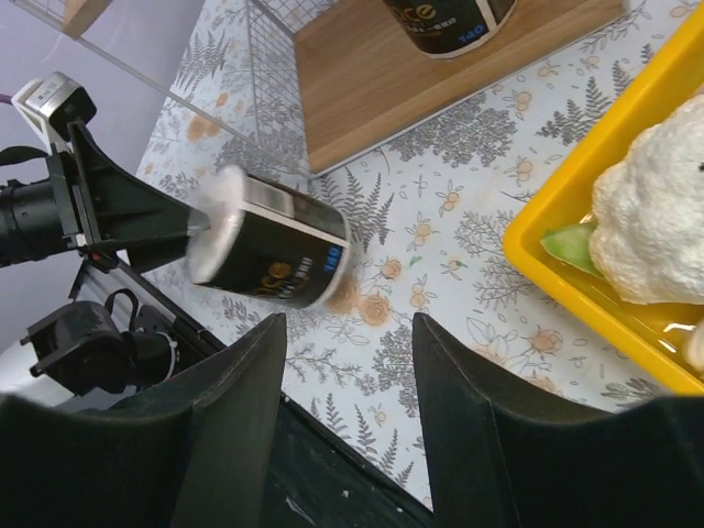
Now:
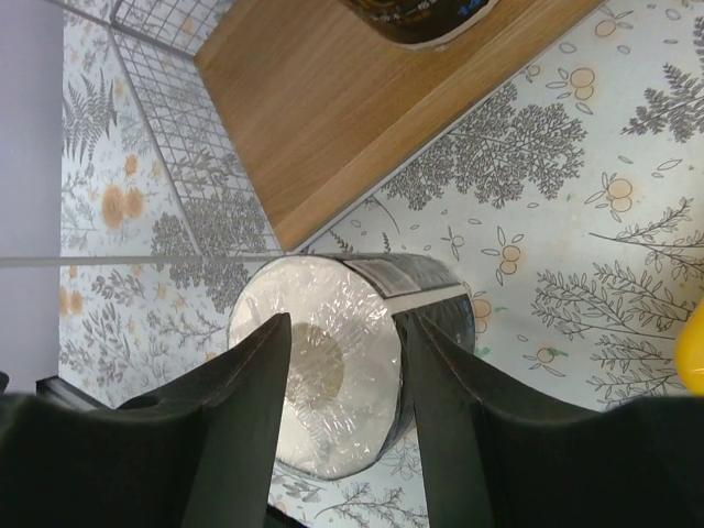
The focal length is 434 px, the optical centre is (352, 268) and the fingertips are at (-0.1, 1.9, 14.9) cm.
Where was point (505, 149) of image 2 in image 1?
[468, 132]
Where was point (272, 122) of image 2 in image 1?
[330, 86]
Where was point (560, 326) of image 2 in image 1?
[468, 247]
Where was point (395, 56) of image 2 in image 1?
[420, 60]
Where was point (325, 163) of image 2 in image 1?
[355, 118]
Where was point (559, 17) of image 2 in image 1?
[517, 57]
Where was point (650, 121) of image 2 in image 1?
[552, 130]
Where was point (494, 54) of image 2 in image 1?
[476, 71]
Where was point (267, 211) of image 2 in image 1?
[308, 144]
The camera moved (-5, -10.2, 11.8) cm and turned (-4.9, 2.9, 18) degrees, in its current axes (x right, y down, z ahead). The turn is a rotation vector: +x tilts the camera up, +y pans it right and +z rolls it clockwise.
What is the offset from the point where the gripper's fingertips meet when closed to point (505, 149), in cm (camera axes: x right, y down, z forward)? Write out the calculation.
Match in image 1: (468, 132)
Lens distortion: small
Corrected for the turn = (468, 132) rotated by (4.9, -2.9, -18) degrees = (394, 65)
Parallax in x = 394 - 505 = -111 px
Pixels from centre = 394 - 352 = 42 px
Depth = (focal length · move right - pixels from centre · move ahead) / parallax = (434 · (-5) - 42 · 11.8) / (-111) = (-2170 - 495.6) / (-111) = -2665.6 / (-111) = 24.0 cm
Right of the camera = (x - centre x) · depth / focal length = (505 - 352) · 24.0 / 434 = 8.5 cm
Down from the camera = (y - centre y) · depth / focal length = (149 - 268) · 24.0 / 434 = -6.6 cm
From the fingertips = (right, down, depth) - fingertips = (8.5, -6.6, 24.0) - (-0.1, 1.9, 14.9) = (8.6, -8.5, 9.1) cm
Is that point where the fingertips would close? no
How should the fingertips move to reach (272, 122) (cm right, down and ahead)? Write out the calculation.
Match in image 1: (330, 86)
Lens distortion: small
Corrected for the turn = (330, 86) rotated by (4.9, -2.9, -18) degrees = (243, 60)
Parallax in y = 60 - 122 = -62 px
Pixels from centre = 60 - 268 = -208 px
Depth = (focal length · move down - pixels from centre · move ahead) / parallax = (434 · (-10.2) - (-208) · 11.8) / (-62) = (-4426.8 - (-2454.4)) / (-62) = -1972.4 / (-62) = 31.8 cm
Right of the camera = (x - centre x) · depth / focal length = (272 - 352) · 31.8 / 434 = -5.9 cm
Down from the camera = (y - centre y) · depth / focal length = (122 - 268) · 31.8 / 434 = -10.7 cm
From the fingertips = (right, down, depth) - fingertips = (-5.9, -10.7, 31.8) - (-0.1, 1.9, 14.9) = (-5.8, -12.6, 16.9) cm
Is that point where the fingertips would close? no
